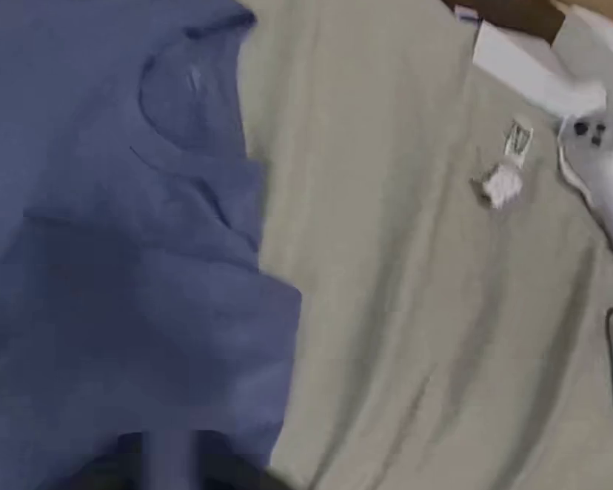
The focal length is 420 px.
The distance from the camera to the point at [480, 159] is 0.294 m.
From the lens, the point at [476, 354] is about 0.219 m away.
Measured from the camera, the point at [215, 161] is 0.238 m away.
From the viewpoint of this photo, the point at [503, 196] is 0.278 m away.
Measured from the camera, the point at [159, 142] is 0.235 m away.
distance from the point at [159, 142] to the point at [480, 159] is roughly 0.222 m
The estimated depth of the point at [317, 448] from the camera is 0.179 m.
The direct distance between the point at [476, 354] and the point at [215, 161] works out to 0.182 m.
